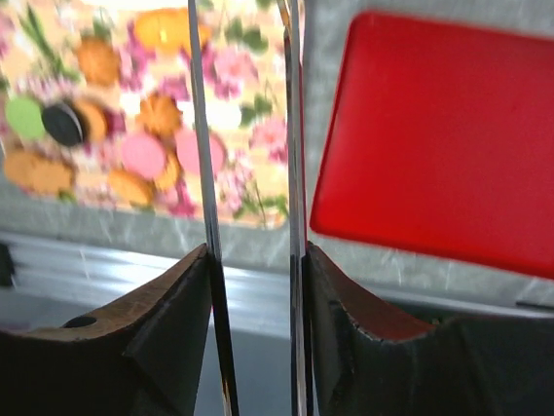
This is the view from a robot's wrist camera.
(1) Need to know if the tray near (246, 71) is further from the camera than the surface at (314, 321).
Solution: yes
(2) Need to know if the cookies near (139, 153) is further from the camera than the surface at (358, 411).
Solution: yes
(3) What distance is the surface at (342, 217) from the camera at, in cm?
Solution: 37.3 centimetres
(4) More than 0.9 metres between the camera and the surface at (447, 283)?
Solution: no
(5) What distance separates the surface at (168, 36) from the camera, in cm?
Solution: 30.8 centimetres
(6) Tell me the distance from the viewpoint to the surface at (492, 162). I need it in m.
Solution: 0.327 metres
